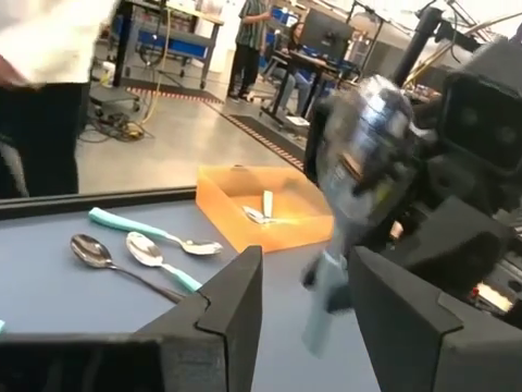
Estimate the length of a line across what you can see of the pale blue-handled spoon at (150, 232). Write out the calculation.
Real size ≈ 18.8 cm
Edges: (89, 215), (218, 252)
Apparent size = √((218 - 89)² + (252 - 215)²) = 134 px
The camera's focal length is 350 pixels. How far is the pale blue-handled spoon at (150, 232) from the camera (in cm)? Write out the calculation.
Depth = focal length × real size / apparent size = 350 × 18.8 / 134 = 49.1 cm
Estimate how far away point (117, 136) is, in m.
2.817
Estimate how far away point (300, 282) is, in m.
0.546
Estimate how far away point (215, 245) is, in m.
0.530
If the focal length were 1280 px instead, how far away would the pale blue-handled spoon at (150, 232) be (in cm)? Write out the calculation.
Depth = focal length × real size / apparent size = 1280 × 18.8 / 134 = 179.6 cm
